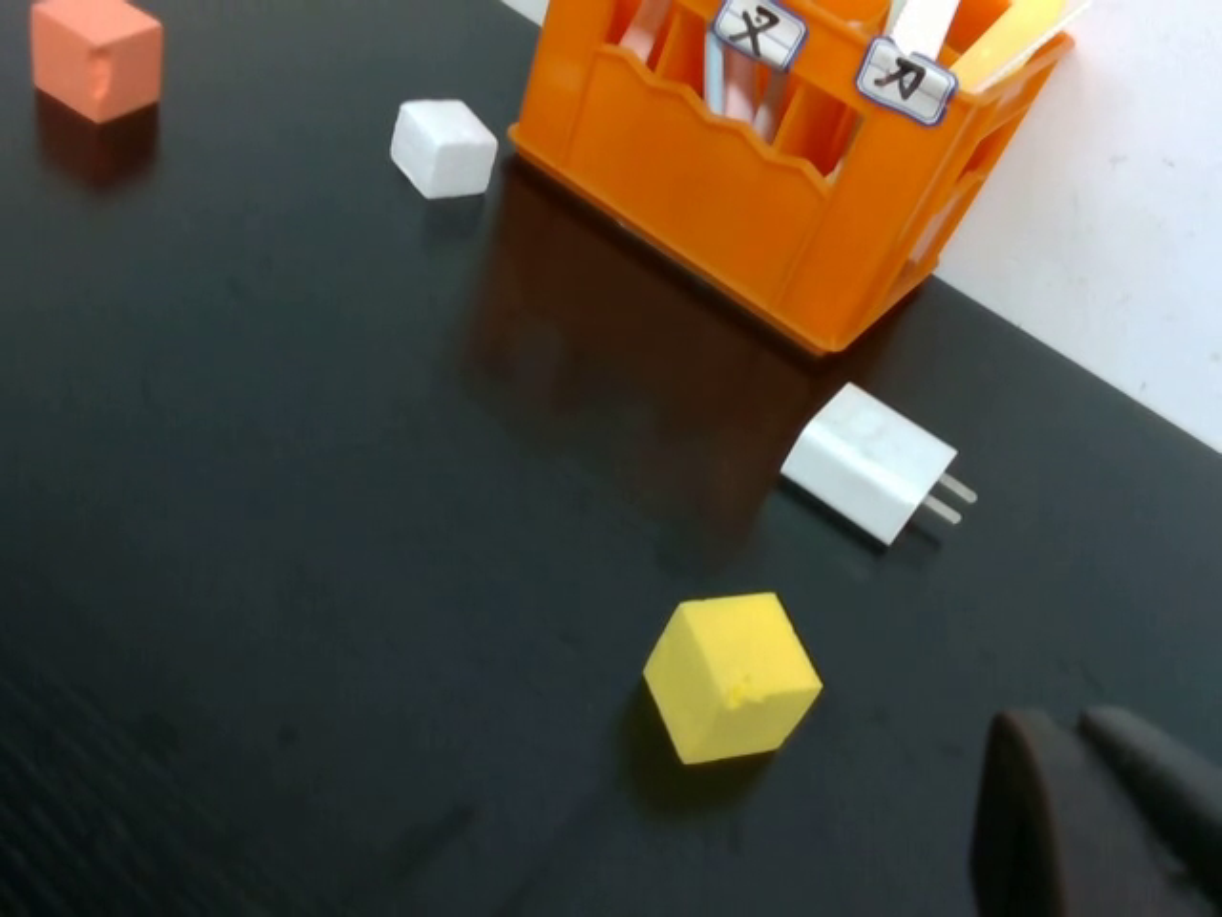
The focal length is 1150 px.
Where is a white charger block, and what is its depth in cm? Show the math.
Position in the image: (869, 463)
Edges: (852, 520), (916, 424)
Size in pixels = √((916 − 852)² + (520 − 424)²) = 115 px
Physical size ≈ 4.6 cm
Depth = focal length × physical size / size in pixels = 1150 × 4.6 / 115 = 46.0 cm
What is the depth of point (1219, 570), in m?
0.50
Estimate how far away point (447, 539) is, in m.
0.38
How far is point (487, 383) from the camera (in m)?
0.45
